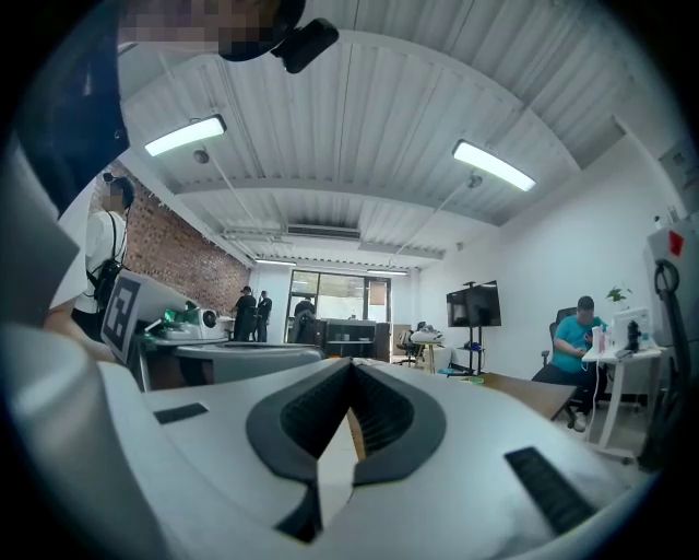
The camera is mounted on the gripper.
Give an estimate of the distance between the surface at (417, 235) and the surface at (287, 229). 2.78 meters
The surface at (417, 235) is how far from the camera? 3.51 meters
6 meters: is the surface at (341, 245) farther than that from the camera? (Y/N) N
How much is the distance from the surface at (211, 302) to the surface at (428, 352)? 5.37 meters
